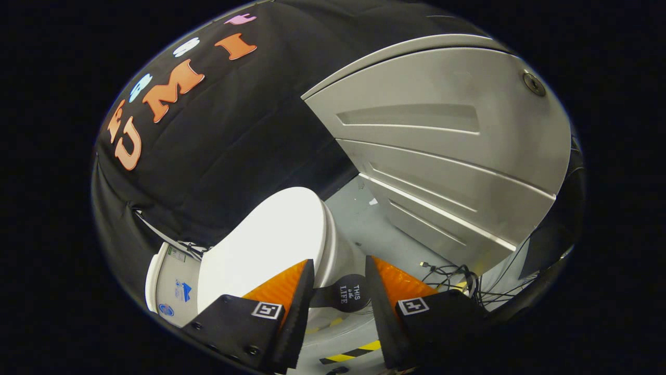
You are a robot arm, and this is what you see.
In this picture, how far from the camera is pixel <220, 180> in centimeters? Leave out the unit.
83.7
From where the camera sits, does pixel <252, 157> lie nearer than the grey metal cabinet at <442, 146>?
no
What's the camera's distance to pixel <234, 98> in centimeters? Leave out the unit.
62.2
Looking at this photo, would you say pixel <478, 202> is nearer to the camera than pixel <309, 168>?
yes
